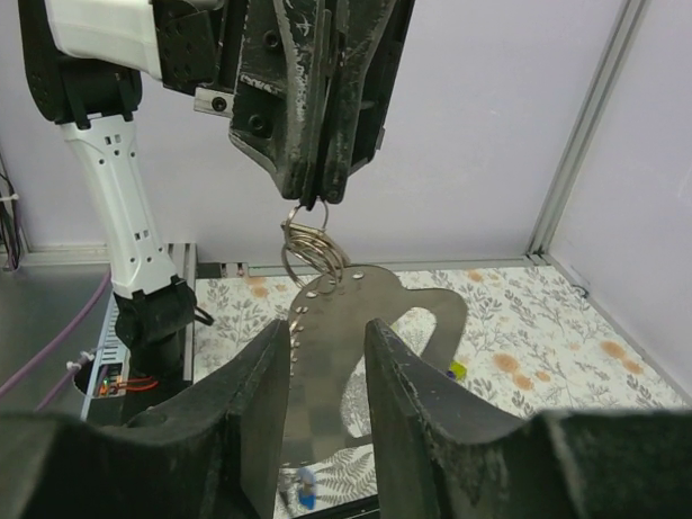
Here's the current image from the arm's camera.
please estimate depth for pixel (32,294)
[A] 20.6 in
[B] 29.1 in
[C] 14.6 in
B
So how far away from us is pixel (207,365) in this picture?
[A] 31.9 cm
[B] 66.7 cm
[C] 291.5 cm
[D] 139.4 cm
B
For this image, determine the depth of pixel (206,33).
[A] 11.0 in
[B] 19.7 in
A
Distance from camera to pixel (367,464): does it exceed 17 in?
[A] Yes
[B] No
A
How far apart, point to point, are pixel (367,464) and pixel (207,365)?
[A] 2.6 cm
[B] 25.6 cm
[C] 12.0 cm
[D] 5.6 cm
B
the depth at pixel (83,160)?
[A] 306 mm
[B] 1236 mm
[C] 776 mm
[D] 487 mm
D
